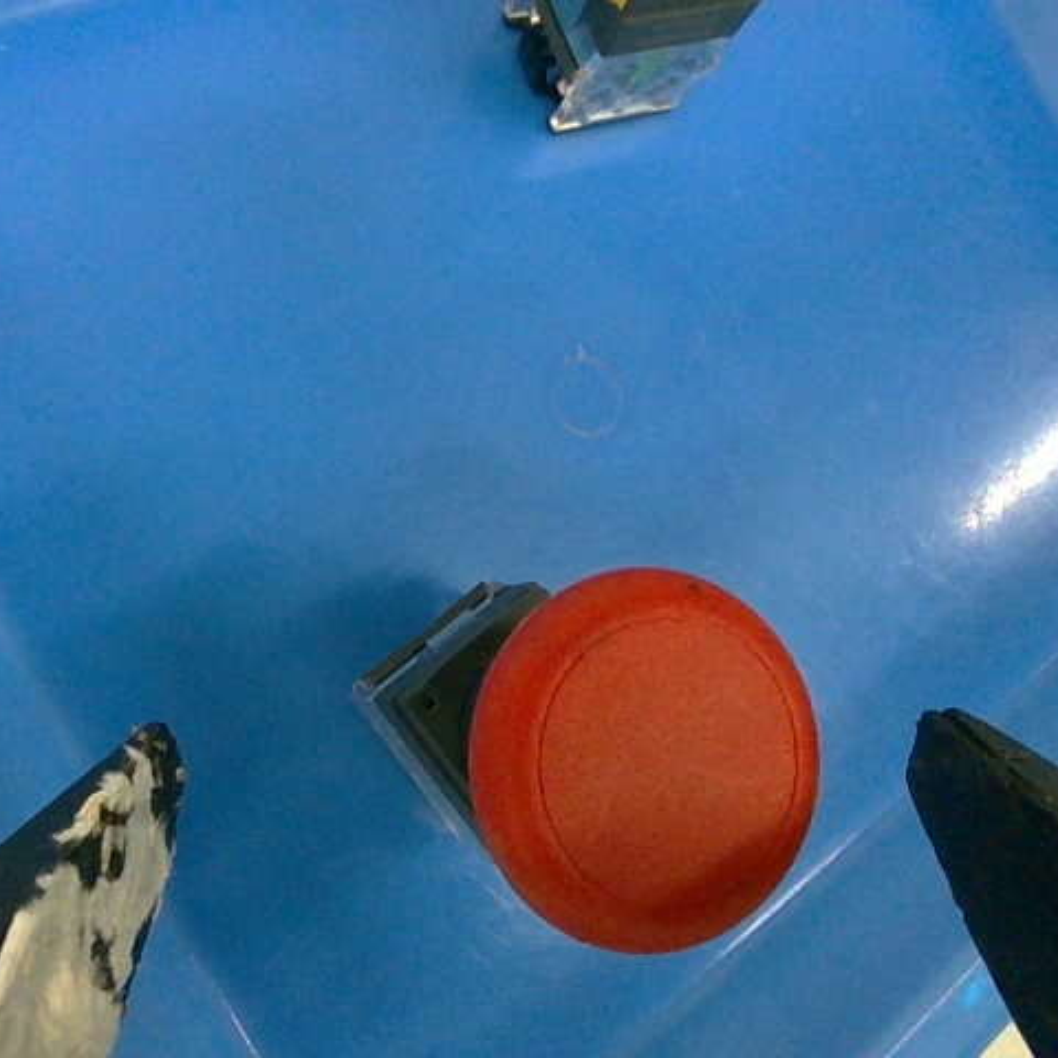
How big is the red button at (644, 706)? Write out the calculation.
Physical size: about 3.7 cm
Endpoints: (644, 569), (644, 951)
Apparent size = 951 - 569 = 382 px
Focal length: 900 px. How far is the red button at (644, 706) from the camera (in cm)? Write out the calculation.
Depth = focal length * physical size / apparent size = 900 * 3.7 / 382 = 8.7 cm
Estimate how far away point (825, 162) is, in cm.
20.7
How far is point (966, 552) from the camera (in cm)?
20.1
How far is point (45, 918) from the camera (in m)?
0.070
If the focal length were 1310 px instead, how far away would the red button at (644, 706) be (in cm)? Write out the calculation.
Depth = focal length * physical size / apparent size = 1310 * 3.7 / 382 = 12.7 cm
